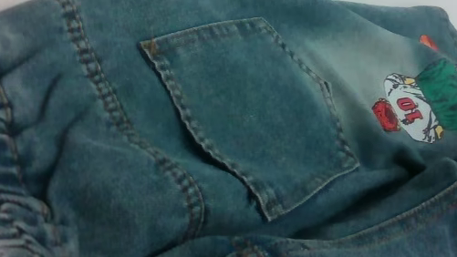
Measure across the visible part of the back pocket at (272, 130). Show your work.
True size: about 11.5 cm
Opposite edges: (203, 25), (314, 193)
Size in the image = sqrt((314 - 203)^2 + (193 - 25)^2) = 201 px
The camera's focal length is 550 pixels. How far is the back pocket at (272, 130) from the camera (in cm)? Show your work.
Depth = focal length * true size / size in the image = 550 * 11.5 / 201 = 31.5 cm
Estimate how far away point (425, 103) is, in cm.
44.1
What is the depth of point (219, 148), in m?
0.284
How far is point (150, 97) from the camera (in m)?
0.276
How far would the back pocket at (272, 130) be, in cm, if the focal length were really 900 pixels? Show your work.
Depth = focal length * true size / size in the image = 900 * 11.5 / 201 = 51.5 cm
